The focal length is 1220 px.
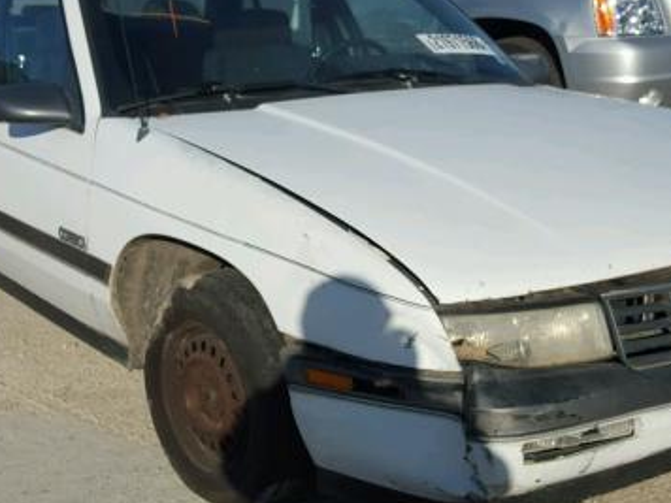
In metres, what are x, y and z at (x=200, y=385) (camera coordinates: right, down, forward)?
(-0.37, 0.37, 3.39)

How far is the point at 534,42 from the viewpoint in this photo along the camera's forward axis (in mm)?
7405

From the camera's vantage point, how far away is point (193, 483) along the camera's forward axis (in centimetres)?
351

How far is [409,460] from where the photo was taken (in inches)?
110

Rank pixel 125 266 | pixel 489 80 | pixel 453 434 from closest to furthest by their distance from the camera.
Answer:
1. pixel 453 434
2. pixel 125 266
3. pixel 489 80

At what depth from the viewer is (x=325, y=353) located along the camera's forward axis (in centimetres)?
293

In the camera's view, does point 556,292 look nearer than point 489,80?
Yes

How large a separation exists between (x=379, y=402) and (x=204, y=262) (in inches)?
34.2

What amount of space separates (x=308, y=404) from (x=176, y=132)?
1.02 meters

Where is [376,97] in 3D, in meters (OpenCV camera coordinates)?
(0.13, -0.50, 3.95)

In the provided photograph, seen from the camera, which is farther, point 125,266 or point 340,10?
point 340,10

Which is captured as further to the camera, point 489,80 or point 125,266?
point 489,80

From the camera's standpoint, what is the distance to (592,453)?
110 inches

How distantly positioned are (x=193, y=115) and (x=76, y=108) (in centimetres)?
41

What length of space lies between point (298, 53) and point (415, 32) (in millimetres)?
535

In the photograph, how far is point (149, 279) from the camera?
3690mm

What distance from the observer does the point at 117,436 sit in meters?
4.10

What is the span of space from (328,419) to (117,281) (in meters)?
1.08

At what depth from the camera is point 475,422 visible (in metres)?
2.69

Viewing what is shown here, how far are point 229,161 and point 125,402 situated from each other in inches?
55.1

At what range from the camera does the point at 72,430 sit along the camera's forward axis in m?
4.17

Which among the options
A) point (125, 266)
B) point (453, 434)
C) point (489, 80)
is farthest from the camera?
point (489, 80)

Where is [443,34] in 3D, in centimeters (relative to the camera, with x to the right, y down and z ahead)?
(41, -81, 455)
